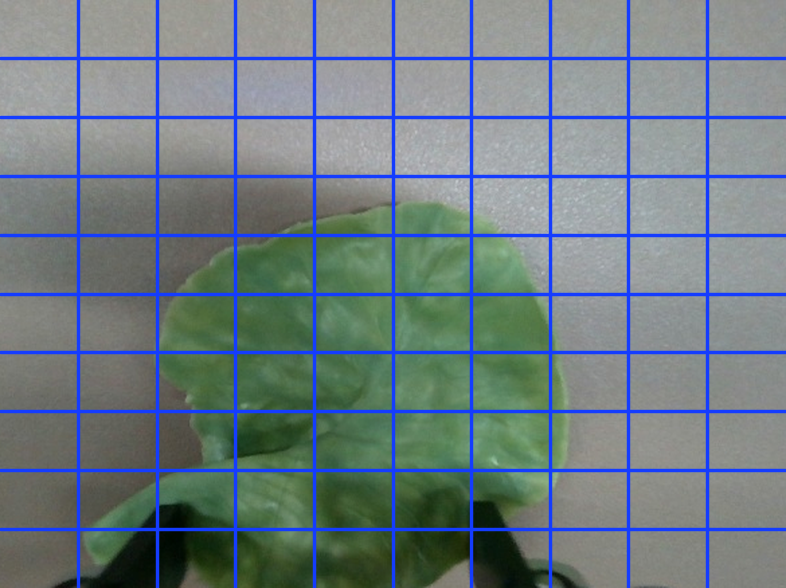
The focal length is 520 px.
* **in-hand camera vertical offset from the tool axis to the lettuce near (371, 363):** Up by 52 mm.
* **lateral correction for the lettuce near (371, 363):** Right by 13 mm.
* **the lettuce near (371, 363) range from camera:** 137 mm.
